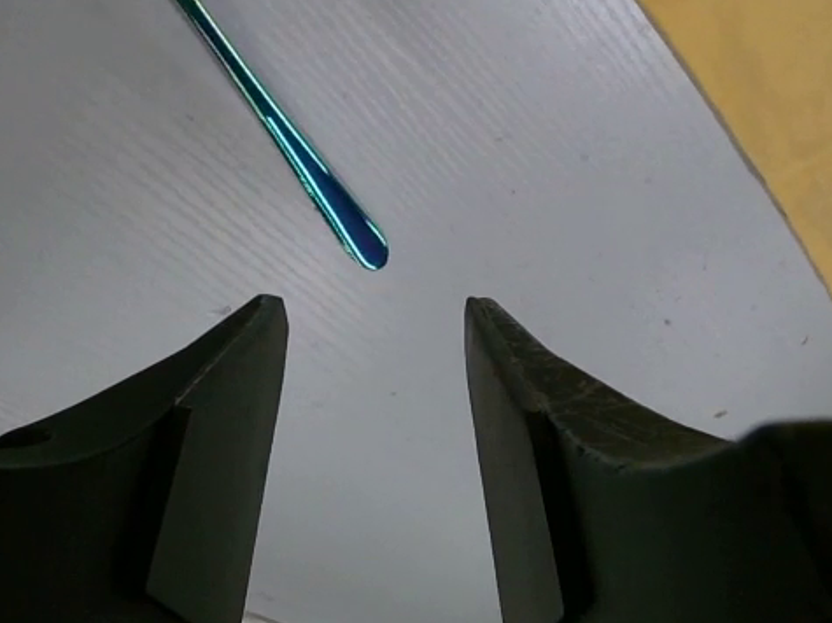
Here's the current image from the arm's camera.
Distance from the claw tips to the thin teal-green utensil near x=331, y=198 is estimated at 2.3 inches.
